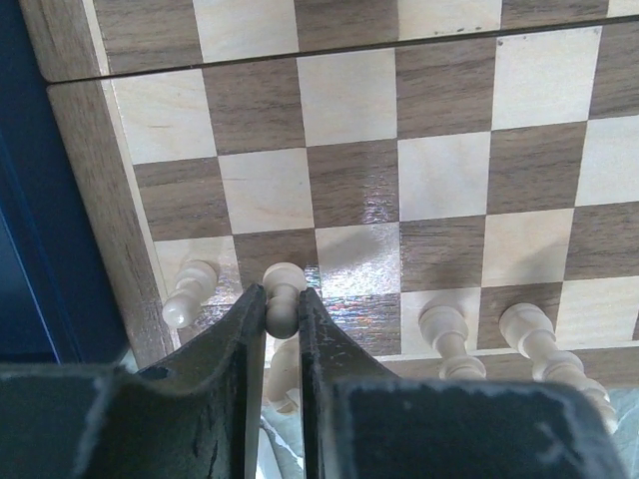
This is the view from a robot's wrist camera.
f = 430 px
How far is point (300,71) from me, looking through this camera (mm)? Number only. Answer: 137
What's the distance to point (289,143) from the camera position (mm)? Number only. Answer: 146
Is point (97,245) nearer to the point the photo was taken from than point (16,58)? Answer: nope
